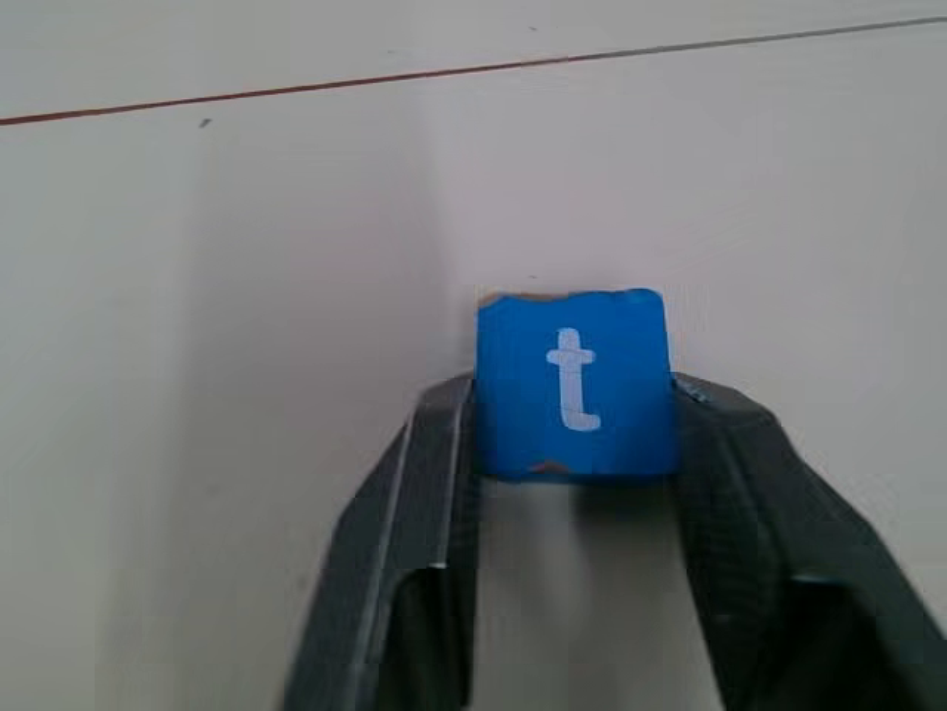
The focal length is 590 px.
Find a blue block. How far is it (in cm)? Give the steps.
Location: (573, 369)
Opposite edges: (476, 392), (671, 381)
Span in pixels = √((671 - 476)² + (392 - 381)²) = 195 px
True span ≈ 3.2 cm
Depth = focal length × true span / span in pixels = 590 × 3.2 / 195 = 9.7 cm
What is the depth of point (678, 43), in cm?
15.1
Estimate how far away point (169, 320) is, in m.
0.12
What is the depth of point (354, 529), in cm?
6.5
